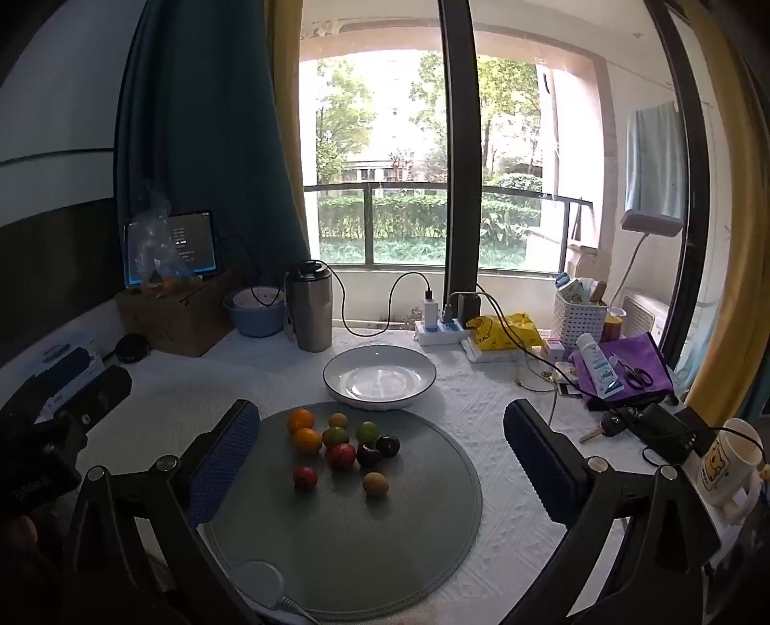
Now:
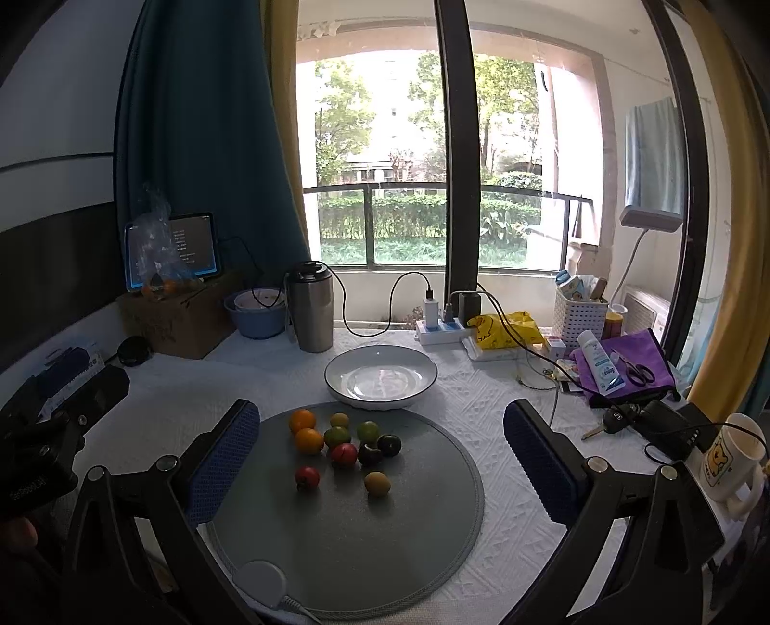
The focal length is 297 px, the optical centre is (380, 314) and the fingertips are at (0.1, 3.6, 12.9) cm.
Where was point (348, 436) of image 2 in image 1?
[347, 437]
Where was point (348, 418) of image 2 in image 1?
[346, 419]
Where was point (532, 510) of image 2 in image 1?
[529, 512]
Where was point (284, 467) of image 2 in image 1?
[283, 467]
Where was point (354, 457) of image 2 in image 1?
[353, 458]
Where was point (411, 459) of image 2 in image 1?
[410, 460]
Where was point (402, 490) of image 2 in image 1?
[401, 491]
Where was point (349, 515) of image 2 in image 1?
[347, 515]
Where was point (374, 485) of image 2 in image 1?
[373, 485]
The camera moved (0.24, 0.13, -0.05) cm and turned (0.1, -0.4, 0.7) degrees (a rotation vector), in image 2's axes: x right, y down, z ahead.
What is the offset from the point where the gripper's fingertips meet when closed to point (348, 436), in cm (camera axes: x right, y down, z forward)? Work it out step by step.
Match in image 1: (347, 437)
Lens distortion: small
Corrected for the turn = (347, 437) rotated by (-0.1, 0.4, -0.7) degrees = (351, 438)
Parallax in x = 351 - 348 = 3 px, too small to triangulate
Depth by eye ≈ 33.9 cm
Right of the camera ≈ -3.9 cm
Down from the camera ≈ 14.9 cm
From the fingertips = (right, down, depth) - fingertips = (-3.9, 14.9, 33.9) - (0.1, 3.6, 12.9) = (-4.0, 11.3, 21.0) cm
Between the fingers? no
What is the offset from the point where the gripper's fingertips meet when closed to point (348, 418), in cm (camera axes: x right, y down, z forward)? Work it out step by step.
Match in image 1: (346, 419)
Lens distortion: small
Corrected for the turn = (346, 419) rotated by (-0.1, 0.4, -0.7) degrees = (349, 420)
Parallax in y = 420 - 418 = 2 px, too small to triangulate
Depth by eye ≈ 37.3 cm
Right of the camera ≈ -4.3 cm
Down from the camera ≈ 13.8 cm
From the fingertips = (right, down, depth) - fingertips = (-4.3, 13.8, 37.3) - (0.1, 3.6, 12.9) = (-4.4, 10.2, 24.4) cm
Between the fingers? no
